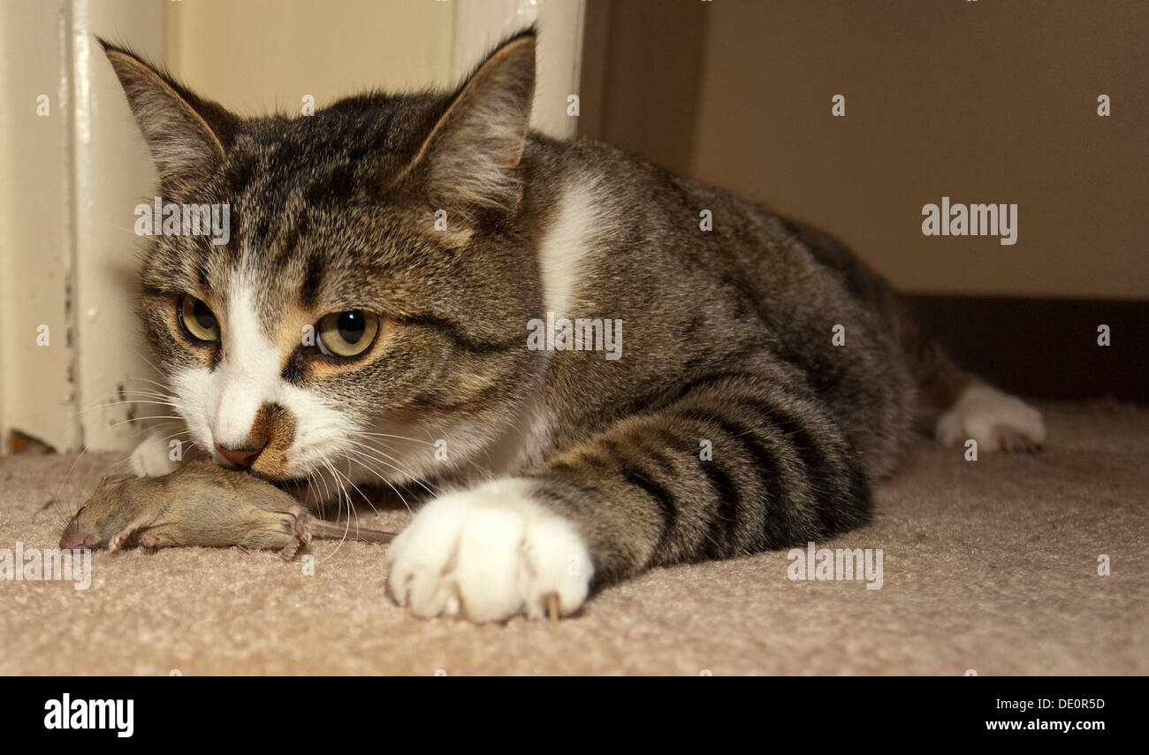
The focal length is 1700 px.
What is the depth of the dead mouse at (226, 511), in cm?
48.3
